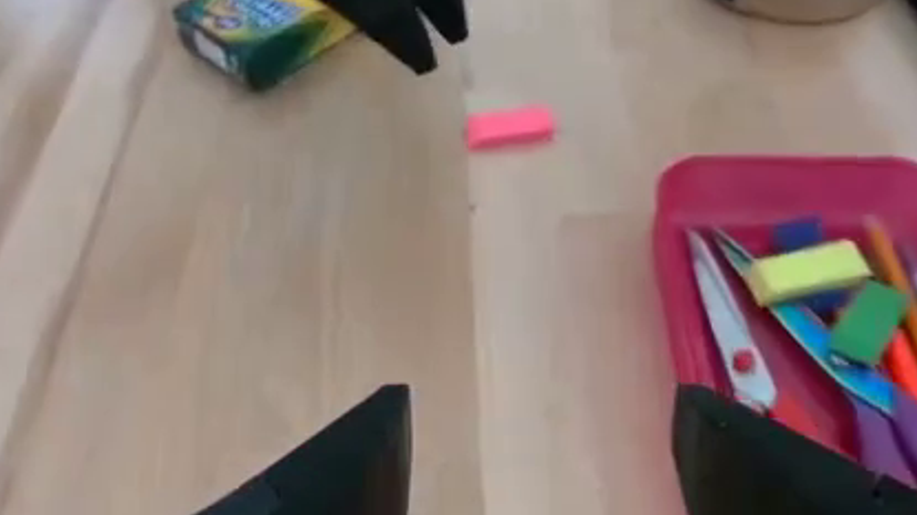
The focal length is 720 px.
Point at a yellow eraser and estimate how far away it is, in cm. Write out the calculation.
Location: (805, 272)
Endpoints: (750, 285), (862, 258)
Apparent span = sqrt((862 - 750)^2 + (285 - 258)^2) = 115 px
Physical span ≈ 5.0 cm
Depth = focal length * physical span / apparent span = 720 * 5.0 / 115 = 31.3 cm
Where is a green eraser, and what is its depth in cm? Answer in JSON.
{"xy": [862, 330], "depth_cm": 30.2}
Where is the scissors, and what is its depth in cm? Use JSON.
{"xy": [907, 438], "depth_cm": 27.4}
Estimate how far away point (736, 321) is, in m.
0.318
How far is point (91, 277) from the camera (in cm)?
34.1
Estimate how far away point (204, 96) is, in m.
0.418
